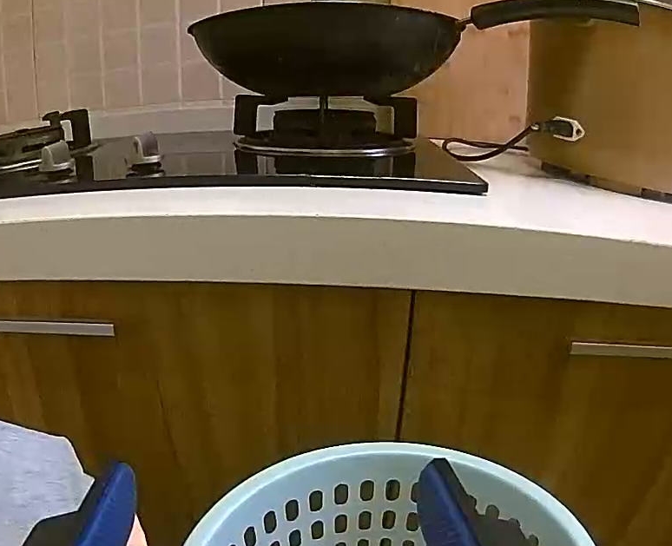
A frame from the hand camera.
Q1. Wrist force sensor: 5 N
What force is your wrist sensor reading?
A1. My wrist force sensor is reading 5 N.

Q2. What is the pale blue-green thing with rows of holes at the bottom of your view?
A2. A plastic basket

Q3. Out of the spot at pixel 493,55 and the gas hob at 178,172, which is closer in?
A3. The gas hob at 178,172

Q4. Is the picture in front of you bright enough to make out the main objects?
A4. Yes, bright enough

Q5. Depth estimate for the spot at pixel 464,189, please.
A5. About 42.9 centimetres

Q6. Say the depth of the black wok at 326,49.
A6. About 49.0 centimetres

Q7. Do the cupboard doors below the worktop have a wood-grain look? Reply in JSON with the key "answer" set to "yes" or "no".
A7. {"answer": "yes"}

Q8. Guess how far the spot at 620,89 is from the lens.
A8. About 49.1 centimetres

